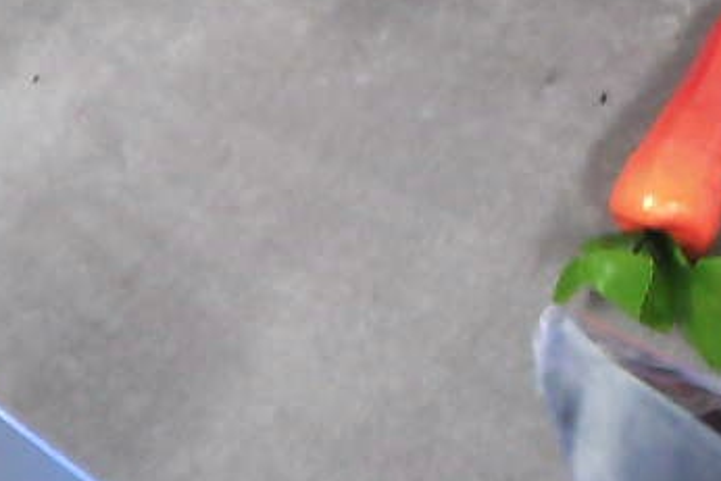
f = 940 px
Which side should I shove the carrot from, right or left, so it slides out of the frame across the more distant side edge?
[A] right
[B] left
-> [A]
If the image were rotated by two quarter turns, would the carrot sit on the right or left?
[A] right
[B] left
-> [B]
